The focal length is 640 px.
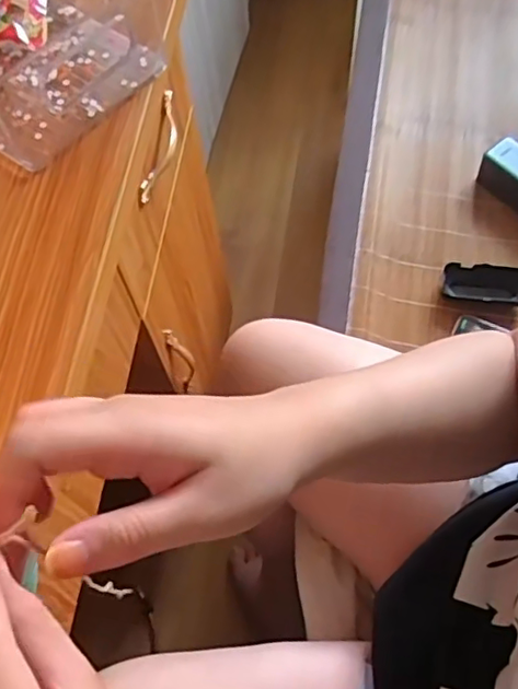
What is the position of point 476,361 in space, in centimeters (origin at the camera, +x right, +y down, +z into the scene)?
(14.1, 1.1, 40.8)

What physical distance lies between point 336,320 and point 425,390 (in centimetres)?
46.2

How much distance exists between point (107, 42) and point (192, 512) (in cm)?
42.1

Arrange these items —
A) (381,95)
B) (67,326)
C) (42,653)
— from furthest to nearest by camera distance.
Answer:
(381,95) > (67,326) > (42,653)

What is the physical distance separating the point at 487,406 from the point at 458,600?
0.15 metres

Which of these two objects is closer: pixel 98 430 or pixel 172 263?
pixel 98 430

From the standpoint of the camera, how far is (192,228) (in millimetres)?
799

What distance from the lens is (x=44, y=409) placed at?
27.4cm

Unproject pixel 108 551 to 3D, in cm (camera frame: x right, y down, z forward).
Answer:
(-5.5, 7.7, 23.8)

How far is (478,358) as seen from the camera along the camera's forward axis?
41.2cm

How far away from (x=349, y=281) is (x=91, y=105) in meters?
0.42

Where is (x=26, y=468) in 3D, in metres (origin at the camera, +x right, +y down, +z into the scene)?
(-0.085, 0.046, 0.241)

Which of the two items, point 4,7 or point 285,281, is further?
point 285,281

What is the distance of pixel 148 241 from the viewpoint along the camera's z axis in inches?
24.60

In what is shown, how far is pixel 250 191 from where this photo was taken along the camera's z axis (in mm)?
1577

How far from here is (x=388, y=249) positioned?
84.7 cm

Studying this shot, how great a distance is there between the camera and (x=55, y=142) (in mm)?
492

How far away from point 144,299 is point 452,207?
0.48 meters

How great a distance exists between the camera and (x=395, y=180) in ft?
2.93

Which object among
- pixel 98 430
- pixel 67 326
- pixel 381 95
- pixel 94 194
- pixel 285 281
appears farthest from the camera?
pixel 285 281

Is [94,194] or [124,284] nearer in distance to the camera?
[94,194]

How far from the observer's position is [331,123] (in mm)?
1529

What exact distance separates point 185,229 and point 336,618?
46.4 centimetres
